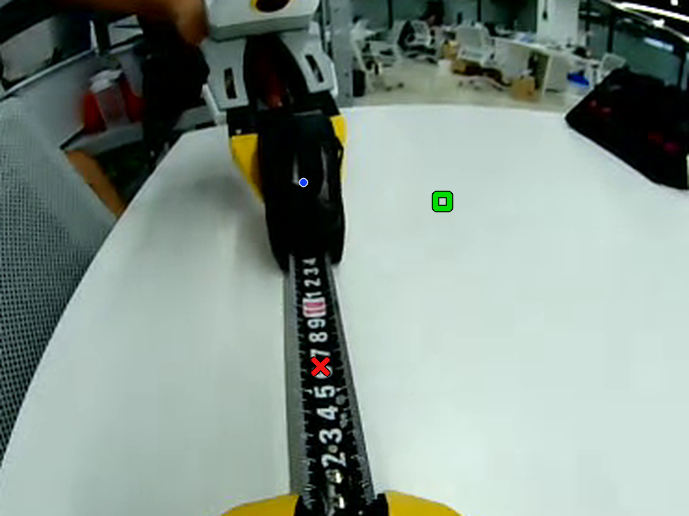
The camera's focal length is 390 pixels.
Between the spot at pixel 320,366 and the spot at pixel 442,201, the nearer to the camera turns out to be the spot at pixel 320,366.
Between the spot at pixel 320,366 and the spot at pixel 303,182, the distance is 10.0 cm.
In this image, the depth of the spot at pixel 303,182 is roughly 20.8 cm.
